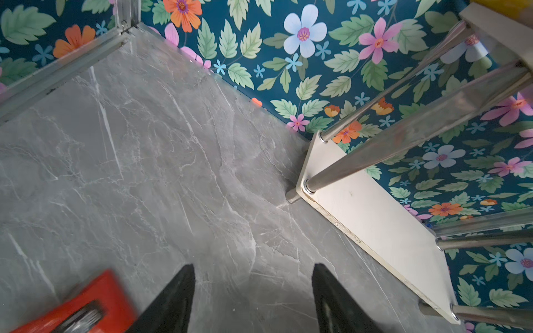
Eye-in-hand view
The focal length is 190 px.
* **finger alignment to the red pasta bag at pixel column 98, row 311:** left 7 inches, down 5 inches
* **end effector to the red pasta bag axial:** 2 inches
